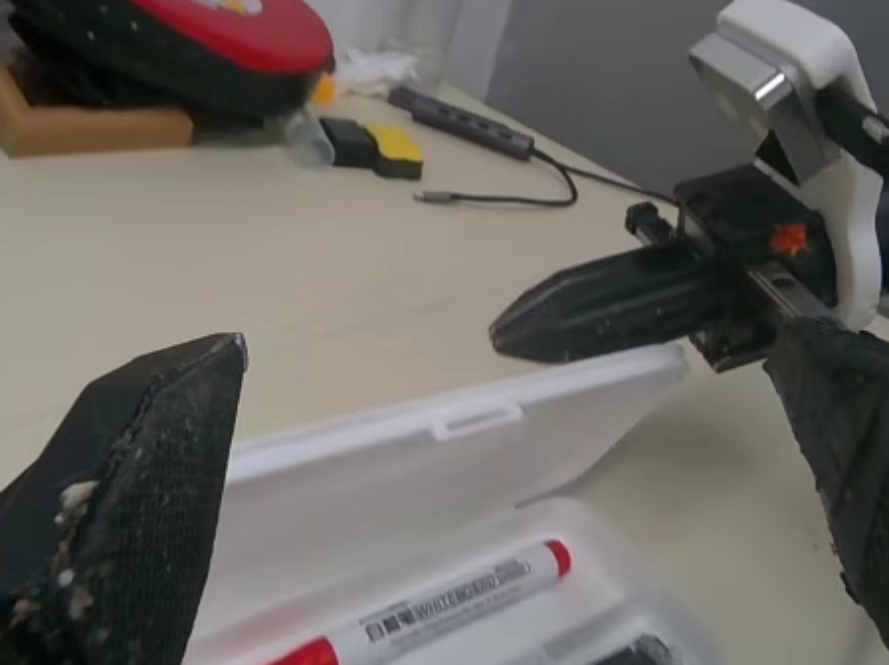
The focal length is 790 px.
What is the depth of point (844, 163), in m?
0.218
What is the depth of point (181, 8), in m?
0.503
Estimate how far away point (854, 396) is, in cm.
8.2
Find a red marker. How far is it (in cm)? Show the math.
Position in the image: (379, 638)
Opposite edges: (385, 609), (404, 652)
Size in pixels = √((404 − 385)² + (652 − 609)²) = 47 px
Physical size ≈ 1.5 cm
Depth = focal length × physical size ÷ size in pixels = 790 × 1.5 ÷ 47 = 25.2 cm
